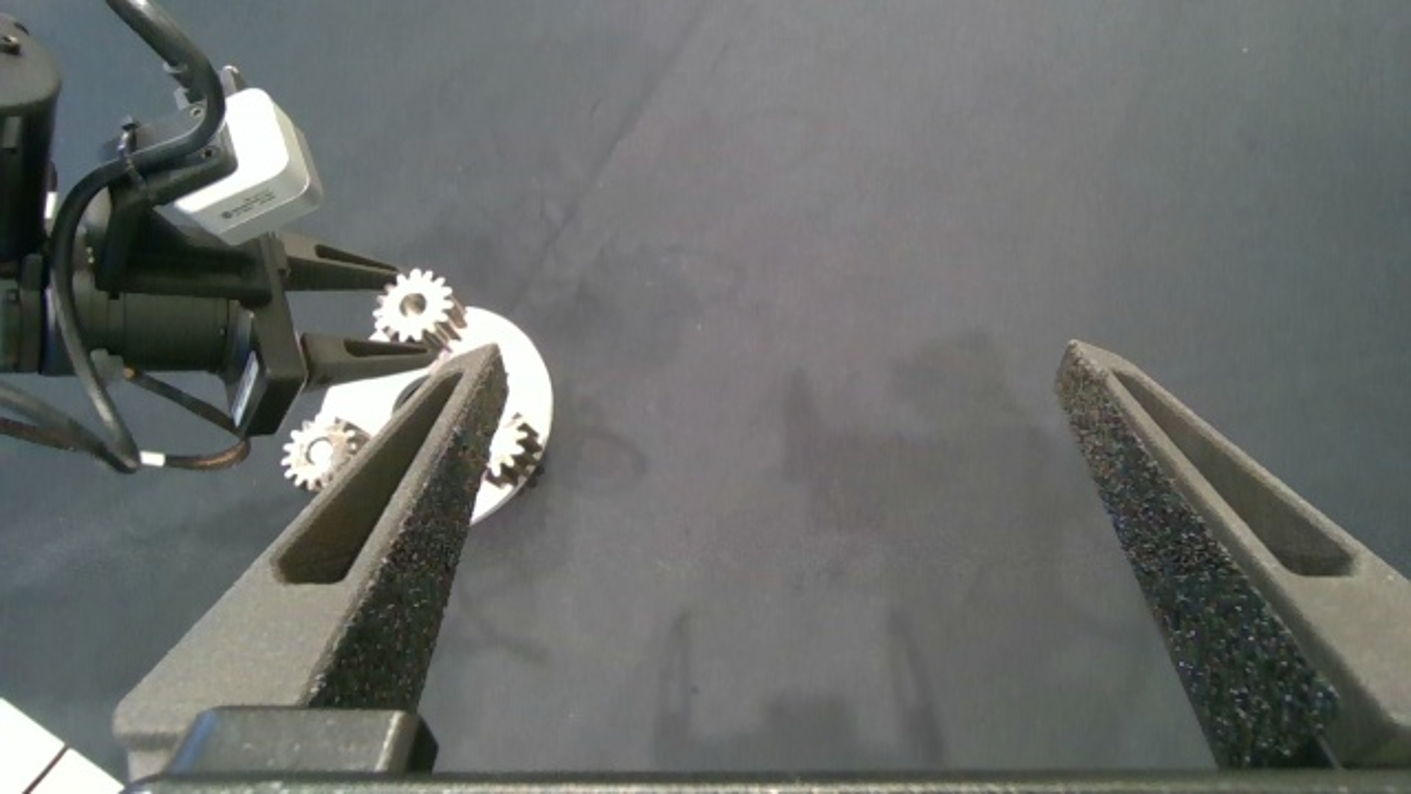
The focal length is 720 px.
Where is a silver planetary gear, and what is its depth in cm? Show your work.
Position in the image: (516, 451)
Opposite edges: (509, 485), (521, 418)
Size in pixels = √((521 − 509)² + (485 − 418)²) = 68 px
Real size ≈ 3.8 cm
Distance from the camera = focal length × real size / size in pixels = 720 × 3.8 / 68 = 40.2 cm
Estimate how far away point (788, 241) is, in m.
0.438
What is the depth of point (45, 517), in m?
0.427
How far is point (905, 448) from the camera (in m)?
0.385
